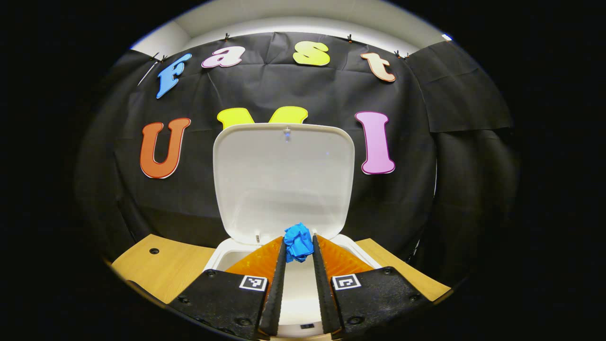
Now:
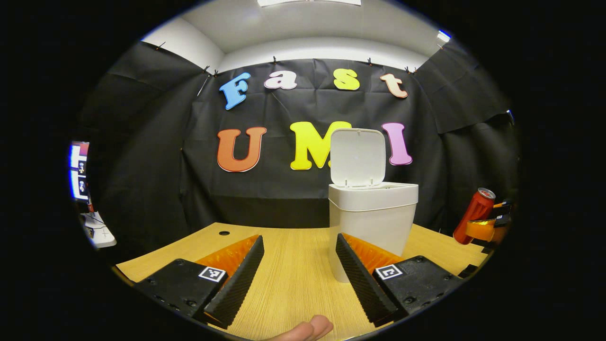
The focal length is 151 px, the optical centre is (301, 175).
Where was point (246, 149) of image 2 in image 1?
[166, 148]
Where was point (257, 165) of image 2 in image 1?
[177, 170]
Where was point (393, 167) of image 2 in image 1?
[367, 177]
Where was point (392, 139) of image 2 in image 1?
[368, 134]
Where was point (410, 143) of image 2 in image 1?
[394, 142]
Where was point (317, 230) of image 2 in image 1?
hidden
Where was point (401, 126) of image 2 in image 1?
[384, 117]
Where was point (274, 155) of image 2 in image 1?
[197, 155]
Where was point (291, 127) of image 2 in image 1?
[219, 116]
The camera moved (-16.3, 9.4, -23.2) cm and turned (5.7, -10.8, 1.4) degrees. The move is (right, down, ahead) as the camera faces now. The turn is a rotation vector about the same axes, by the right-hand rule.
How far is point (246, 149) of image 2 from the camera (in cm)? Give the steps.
Match in image 1: (166, 148)
Lens distortion: too large to triangulate
Depth by eye: about 74.4 cm
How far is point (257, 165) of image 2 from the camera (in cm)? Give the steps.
Match in image 1: (177, 170)
Lens distortion: too large to triangulate
Depth by eye: about 73.8 cm
